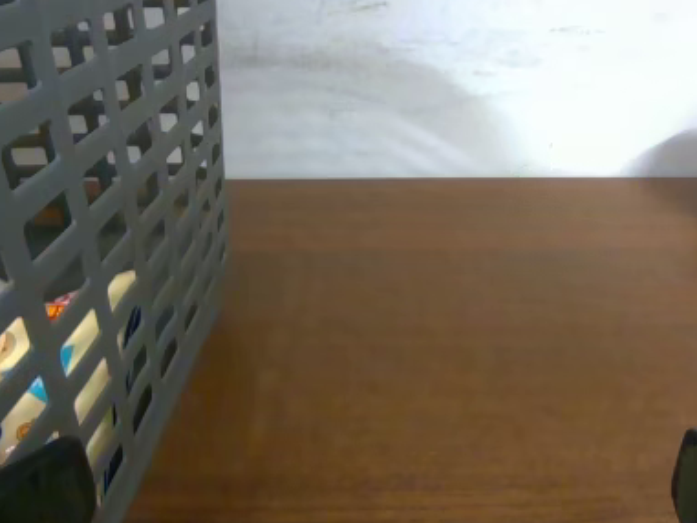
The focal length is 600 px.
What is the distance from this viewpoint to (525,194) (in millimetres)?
567

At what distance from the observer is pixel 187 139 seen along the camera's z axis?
0.308 m

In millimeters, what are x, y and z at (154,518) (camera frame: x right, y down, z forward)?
(-91, 121, 286)

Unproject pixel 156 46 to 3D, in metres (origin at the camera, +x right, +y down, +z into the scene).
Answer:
(-0.081, -0.091, 0.255)

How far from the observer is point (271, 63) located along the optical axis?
0.589 m

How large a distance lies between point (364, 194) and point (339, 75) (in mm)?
121

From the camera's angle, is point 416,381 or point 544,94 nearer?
point 416,381

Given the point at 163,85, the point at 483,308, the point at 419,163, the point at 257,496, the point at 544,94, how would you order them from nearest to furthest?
1. the point at 163,85
2. the point at 257,496
3. the point at 483,308
4. the point at 544,94
5. the point at 419,163

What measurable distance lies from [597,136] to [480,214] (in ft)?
0.546

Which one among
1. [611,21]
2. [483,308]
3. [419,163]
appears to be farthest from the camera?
[419,163]

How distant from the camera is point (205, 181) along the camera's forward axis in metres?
0.348

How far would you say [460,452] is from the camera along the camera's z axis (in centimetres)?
30.6

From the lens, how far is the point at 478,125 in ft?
1.956

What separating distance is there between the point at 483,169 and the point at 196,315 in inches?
14.78

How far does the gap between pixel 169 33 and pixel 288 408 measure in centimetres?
20.5

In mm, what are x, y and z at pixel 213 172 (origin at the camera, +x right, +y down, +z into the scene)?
(-79, -53, 358)

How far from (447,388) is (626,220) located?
27.4 centimetres

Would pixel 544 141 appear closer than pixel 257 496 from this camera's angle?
No

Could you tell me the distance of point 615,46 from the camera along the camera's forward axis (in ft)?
1.774

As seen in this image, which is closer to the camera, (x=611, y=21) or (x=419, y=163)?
(x=611, y=21)

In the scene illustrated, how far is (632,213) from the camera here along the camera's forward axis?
52.2 centimetres

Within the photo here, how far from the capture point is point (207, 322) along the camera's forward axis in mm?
385

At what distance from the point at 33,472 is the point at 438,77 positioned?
0.552 m
